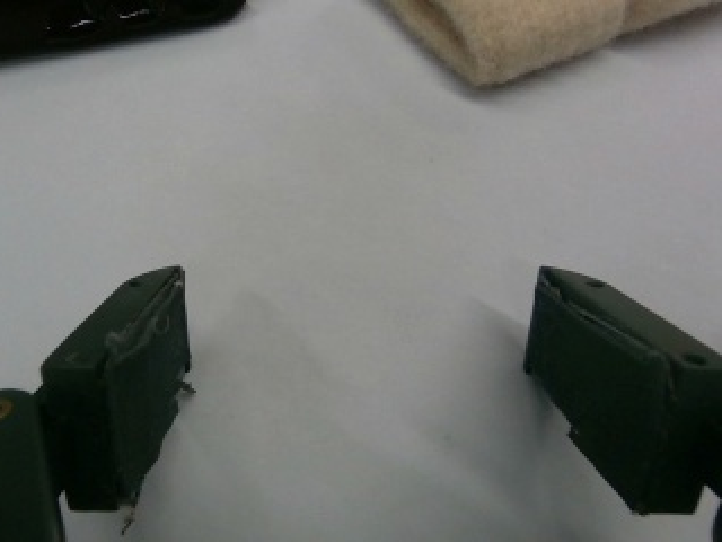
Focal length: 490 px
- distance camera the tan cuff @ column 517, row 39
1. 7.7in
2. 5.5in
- 2
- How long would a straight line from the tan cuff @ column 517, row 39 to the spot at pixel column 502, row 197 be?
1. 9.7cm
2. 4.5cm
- 2
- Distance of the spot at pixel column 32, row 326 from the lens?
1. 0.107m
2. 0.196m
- 1
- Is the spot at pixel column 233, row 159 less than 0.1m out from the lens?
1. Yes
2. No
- 2
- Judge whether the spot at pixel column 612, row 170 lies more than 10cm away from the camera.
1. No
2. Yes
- 2
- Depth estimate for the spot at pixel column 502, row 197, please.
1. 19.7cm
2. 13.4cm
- 2
